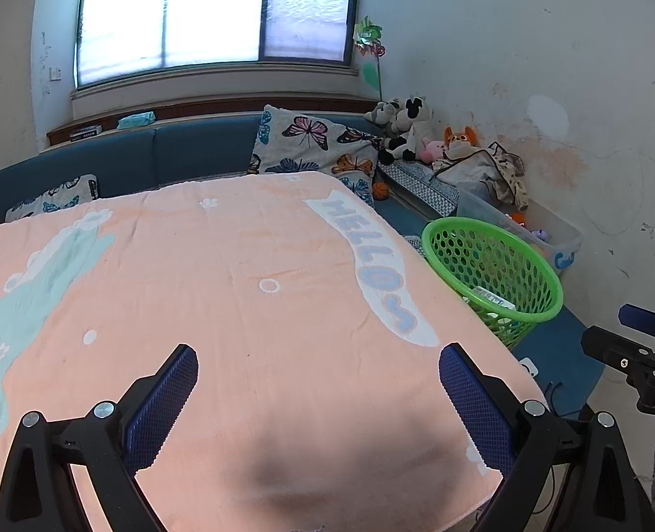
What's the distance from my viewpoint to pixel (512, 130)? Answer in a sentence.
Answer: From where the picture was taken, pixel (512, 130) is about 36.9 inches away.
What's the distance from my viewpoint to pixel (172, 464)? Answer in a sentence.
Answer: From where the picture was taken, pixel (172, 464) is about 6.7 inches away.
What's the distance from my viewpoint to the worktop @ (287, 472)? Answer in a sentence.
Answer: From where the picture was taken, the worktop @ (287, 472) is about 7.2 inches away.
What's the distance from my viewpoint to pixel (494, 386)? Answer in a sentence.
Answer: From where the picture was taken, pixel (494, 386) is about 3.0 inches away.
What's the distance from my viewpoint to pixel (386, 178)? Answer in a sentence.
Answer: From where the picture was taken, pixel (386, 178) is about 57.2 inches away.
What's the distance from my viewpoint to pixel (380, 118)? Answer in a sentence.
Answer: From where the picture was taken, pixel (380, 118) is about 56.0 inches away.
